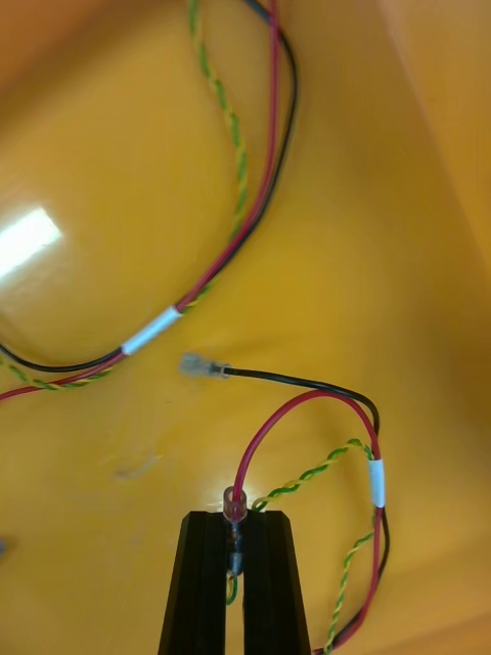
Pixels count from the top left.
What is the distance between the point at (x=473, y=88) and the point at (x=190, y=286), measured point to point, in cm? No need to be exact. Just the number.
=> 9
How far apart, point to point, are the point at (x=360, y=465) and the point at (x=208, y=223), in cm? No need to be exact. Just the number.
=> 10
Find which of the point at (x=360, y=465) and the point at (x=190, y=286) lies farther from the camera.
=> point at (x=360, y=465)
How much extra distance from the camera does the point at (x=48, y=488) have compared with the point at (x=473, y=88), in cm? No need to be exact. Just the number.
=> 6
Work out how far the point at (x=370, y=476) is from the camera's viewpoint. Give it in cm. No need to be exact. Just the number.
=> 15
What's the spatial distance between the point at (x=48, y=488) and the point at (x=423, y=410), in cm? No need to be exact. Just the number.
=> 15
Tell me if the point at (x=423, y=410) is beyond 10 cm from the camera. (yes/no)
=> Yes.
